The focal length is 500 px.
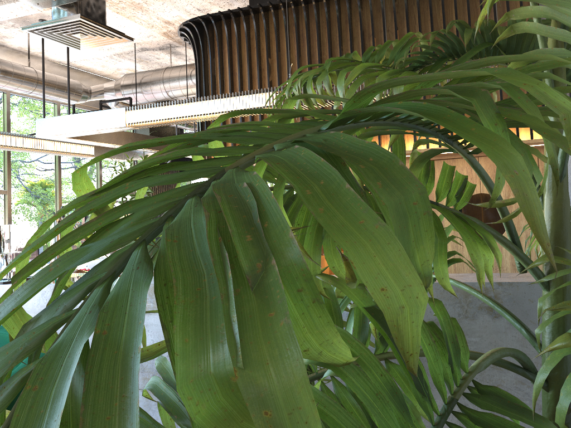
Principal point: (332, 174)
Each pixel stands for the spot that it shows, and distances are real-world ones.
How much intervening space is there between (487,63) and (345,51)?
12.9ft

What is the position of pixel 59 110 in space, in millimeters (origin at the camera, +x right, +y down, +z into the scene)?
(-4883, -1152, 8858)

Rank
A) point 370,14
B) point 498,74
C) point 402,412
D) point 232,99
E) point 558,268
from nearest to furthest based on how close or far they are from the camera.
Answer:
1. point 498,74
2. point 402,412
3. point 558,268
4. point 232,99
5. point 370,14

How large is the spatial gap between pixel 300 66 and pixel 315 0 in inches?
23.3

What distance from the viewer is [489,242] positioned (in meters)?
1.13

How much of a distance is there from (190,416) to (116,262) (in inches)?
6.7

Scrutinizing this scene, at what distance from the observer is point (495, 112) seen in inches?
19.8

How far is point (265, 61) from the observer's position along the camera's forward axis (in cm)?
466

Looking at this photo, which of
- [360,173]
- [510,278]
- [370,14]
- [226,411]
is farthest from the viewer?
[370,14]

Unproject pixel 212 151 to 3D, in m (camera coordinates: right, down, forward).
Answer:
(-0.13, -0.02, 0.54)

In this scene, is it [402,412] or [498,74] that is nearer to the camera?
[498,74]

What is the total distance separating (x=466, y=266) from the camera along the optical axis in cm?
447

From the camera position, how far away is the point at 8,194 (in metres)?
7.81

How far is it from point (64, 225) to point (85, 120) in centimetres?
382

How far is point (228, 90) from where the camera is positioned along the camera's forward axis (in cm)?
477

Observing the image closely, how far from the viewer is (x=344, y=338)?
2.94 ft

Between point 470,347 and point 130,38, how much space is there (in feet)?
12.3

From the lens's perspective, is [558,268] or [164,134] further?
[164,134]

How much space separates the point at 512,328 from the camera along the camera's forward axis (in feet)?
8.01

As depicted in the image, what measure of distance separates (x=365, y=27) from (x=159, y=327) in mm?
2942

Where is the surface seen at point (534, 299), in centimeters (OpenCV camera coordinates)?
(99, 61, 242)

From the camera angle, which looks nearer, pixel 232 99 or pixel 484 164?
pixel 232 99

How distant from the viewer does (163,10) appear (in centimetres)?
683
